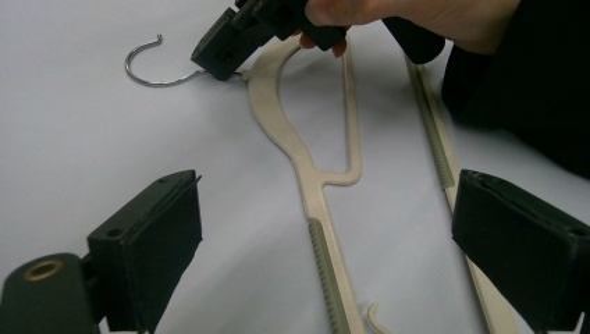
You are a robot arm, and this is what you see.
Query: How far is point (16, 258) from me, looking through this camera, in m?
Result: Point (16, 258) sits about 0.122 m away.
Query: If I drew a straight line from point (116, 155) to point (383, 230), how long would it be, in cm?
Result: About 14.2 cm, straight-line.
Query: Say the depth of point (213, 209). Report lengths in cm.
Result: Looks like 14.5 cm.
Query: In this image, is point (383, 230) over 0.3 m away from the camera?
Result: no
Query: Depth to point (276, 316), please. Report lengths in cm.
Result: Maybe 12.1 cm.
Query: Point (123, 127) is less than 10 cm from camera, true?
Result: no
